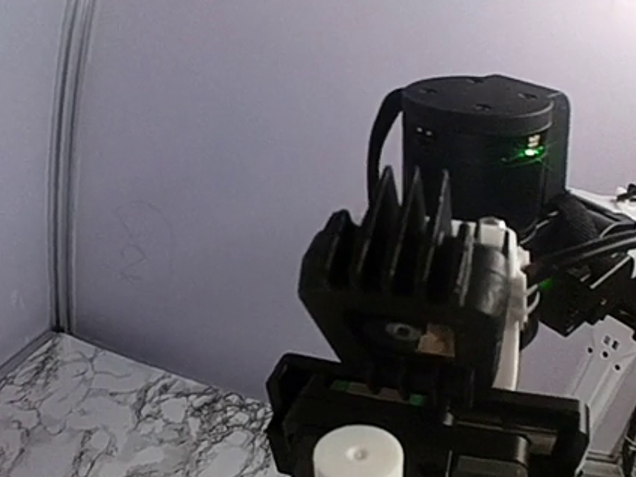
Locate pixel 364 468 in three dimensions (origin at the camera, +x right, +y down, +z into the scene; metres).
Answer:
(0.007, 0.037, 0.075)

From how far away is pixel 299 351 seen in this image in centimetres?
75.7

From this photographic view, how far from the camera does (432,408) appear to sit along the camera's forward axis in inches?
5.41

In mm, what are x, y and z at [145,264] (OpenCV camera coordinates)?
(-273, 39, 770)

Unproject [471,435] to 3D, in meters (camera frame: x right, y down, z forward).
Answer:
(0.042, 0.054, 0.128)

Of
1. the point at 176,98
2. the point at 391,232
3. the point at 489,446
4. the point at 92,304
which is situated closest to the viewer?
the point at 391,232

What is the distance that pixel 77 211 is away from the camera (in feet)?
2.530

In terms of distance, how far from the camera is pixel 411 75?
2.010 feet

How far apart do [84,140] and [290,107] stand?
33.8 cm

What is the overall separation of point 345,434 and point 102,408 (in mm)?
675

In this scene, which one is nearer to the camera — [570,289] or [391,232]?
[391,232]

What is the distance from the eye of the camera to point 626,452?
694 millimetres

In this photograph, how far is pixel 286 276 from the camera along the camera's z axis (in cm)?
72.6

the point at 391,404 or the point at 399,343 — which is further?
the point at 391,404

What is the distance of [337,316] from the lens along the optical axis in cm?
9.0

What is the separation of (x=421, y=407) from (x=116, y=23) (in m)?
0.722

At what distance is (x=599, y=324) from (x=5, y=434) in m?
0.720

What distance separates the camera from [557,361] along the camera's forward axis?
0.682 m

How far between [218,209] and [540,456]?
63.0 cm

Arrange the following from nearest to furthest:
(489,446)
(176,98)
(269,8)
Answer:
(489,446), (269,8), (176,98)

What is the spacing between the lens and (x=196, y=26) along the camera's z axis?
0.647m

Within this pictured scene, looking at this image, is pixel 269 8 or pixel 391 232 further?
pixel 269 8

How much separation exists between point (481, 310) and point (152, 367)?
2.515 feet
